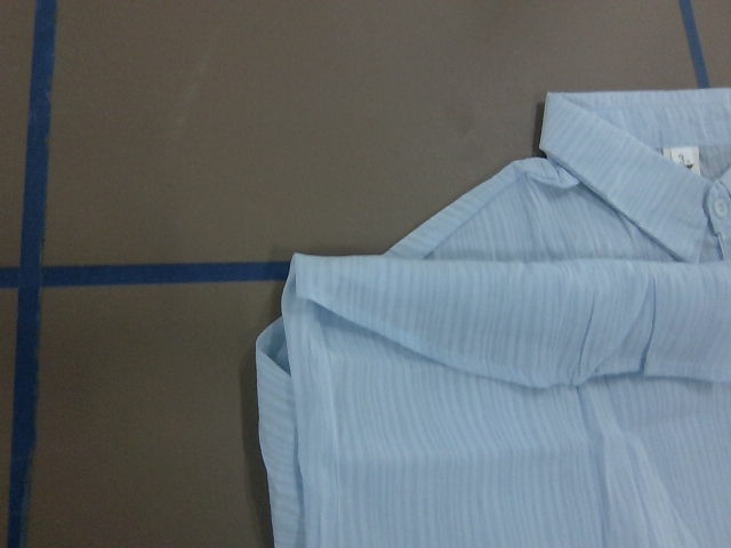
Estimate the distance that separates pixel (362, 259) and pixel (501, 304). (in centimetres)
roughly 7.5 cm
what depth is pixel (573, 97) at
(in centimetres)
32.5 cm from the camera.
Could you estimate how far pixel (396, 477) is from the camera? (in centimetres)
Depth: 25.1 cm.
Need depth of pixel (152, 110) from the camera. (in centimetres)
Pixel (152, 110) sits about 27.0 cm away.
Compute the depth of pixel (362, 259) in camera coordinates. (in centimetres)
It's about 25.9 cm away.
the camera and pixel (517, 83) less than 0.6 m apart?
yes
